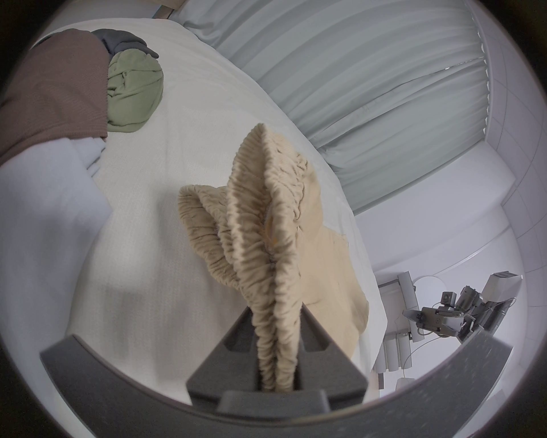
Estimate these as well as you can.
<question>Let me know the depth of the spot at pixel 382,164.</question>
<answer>Roughly 1.31 m from the viewpoint.</answer>
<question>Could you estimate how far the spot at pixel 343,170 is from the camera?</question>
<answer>Roughly 1.42 m.</answer>
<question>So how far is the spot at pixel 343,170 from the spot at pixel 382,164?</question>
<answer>About 0.46 m apart.</answer>
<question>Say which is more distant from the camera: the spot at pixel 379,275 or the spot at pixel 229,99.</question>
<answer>The spot at pixel 379,275 is farther.</answer>
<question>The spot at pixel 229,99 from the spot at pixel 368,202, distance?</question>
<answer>2.06 m</answer>
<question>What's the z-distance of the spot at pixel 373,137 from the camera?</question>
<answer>The camera is 1.08 m from the spot at pixel 373,137.</answer>
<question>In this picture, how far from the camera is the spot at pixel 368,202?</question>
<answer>I'd estimate 1.80 m.</answer>
